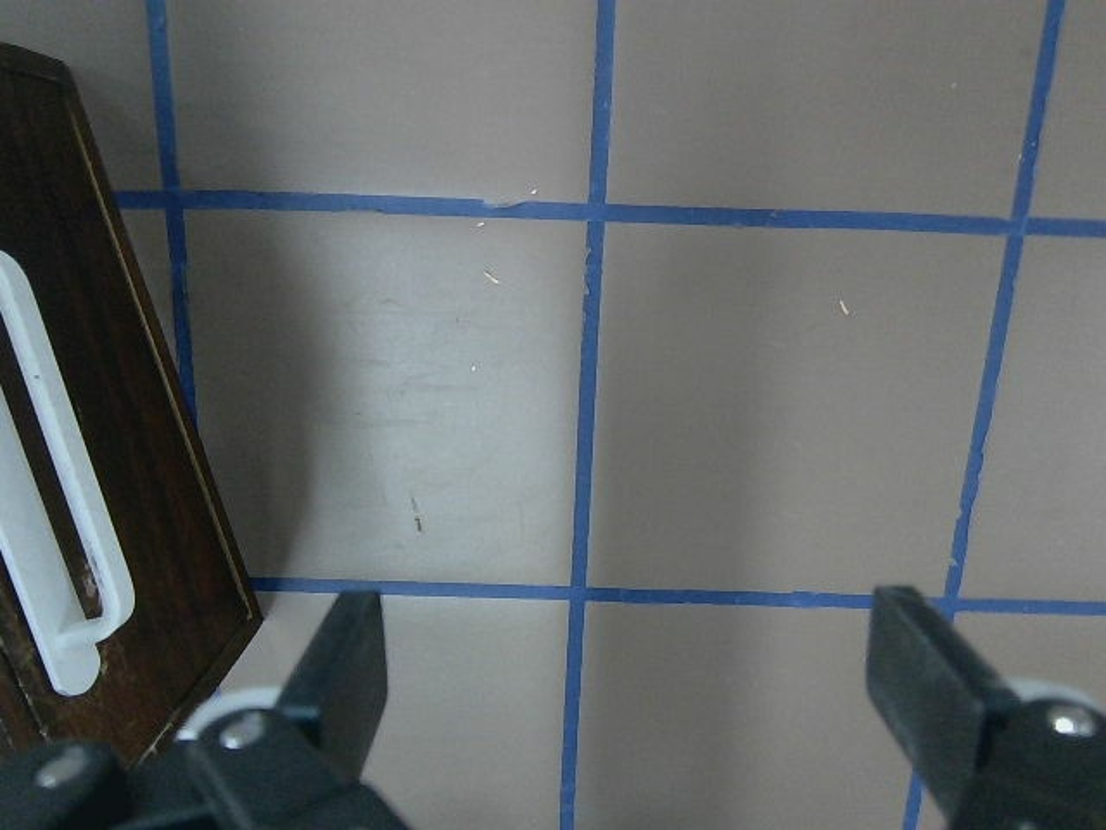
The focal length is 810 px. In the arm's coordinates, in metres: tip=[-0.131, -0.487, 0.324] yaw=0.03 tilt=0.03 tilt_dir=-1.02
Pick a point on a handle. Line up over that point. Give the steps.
Handle: pixel (66, 638)
Spot straight below the gripper: (589, 348)
Offset right in the image ≈ -0.217 m
Offset up in the image ≈ -0.087 m
Image right, in the arm's axes = (cos(yaw), sin(yaw)) = (cos(0.03), sin(0.03)) = (1.000, 0.030)
Image up, in the arm's axes = (-sin(yaw), cos(yaw)) = (-0.030, 1.000)
Move = offset right * image right + offset up * image up = -0.217 * (1.000, 0.030) + (-0.087) * (-0.030, 1.000) = (-0.214, -0.094) m
New position = tip + move = (-0.131, -0.487) + (-0.214, -0.094) = (-0.345, -0.581) m
Length of the move = sqrt((-0.214)^2 + (-0.094)^2) = 0.234 m
Lined up already (within 0.02 m)? 0.234 >= 0.02, so no
